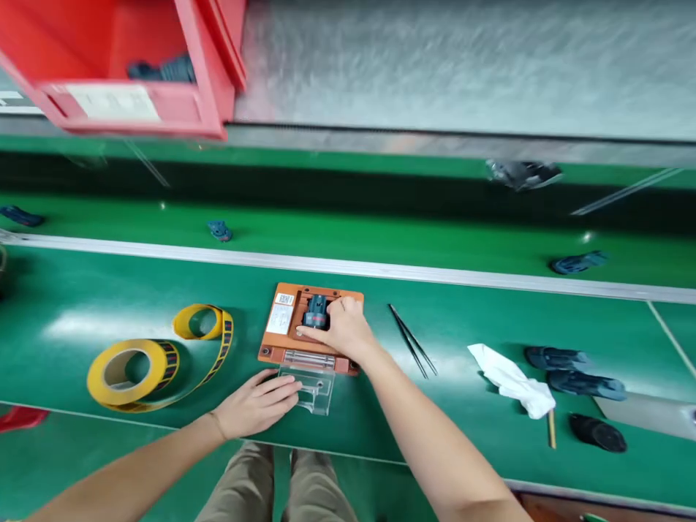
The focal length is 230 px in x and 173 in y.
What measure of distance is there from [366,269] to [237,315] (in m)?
0.312

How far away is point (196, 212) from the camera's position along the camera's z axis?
102.7cm

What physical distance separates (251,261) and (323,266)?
0.542ft

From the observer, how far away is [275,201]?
1114 mm

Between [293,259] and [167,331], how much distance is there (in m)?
0.339

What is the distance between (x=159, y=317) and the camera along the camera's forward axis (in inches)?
16.62

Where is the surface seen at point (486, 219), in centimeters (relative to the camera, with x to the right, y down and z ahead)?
(64.8, -27.0, 131.8)

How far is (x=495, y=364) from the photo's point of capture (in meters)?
0.510

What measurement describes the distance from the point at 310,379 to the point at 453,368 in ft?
0.914

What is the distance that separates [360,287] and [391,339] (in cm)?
14.5

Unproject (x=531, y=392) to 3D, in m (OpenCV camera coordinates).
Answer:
(0.302, 0.299, 0.490)

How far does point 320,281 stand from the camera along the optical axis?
0.507 meters

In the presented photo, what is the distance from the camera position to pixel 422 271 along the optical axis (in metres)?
0.547

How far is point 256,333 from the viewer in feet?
1.485

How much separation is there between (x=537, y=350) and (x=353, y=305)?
36.0cm

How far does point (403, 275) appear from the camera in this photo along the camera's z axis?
21.05 inches

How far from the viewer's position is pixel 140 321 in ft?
1.346

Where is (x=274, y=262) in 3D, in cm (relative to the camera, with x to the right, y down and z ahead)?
(-16.6, 0.5, 50.3)
